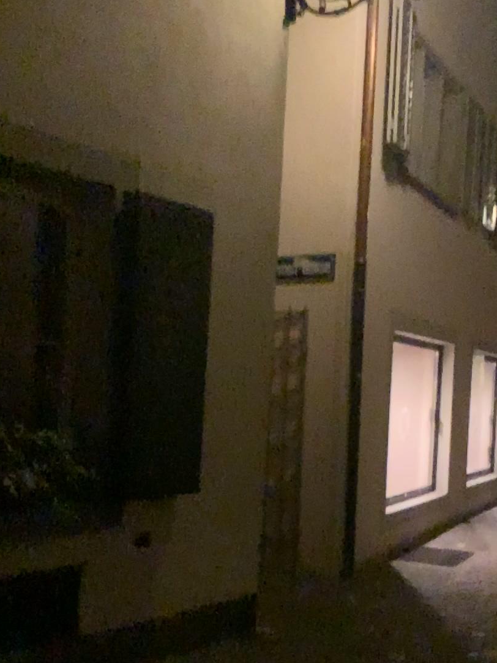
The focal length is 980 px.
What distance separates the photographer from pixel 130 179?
501cm

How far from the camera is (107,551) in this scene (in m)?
4.87

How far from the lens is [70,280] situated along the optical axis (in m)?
4.86

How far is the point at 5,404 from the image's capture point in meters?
4.26

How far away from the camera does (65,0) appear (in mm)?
4644
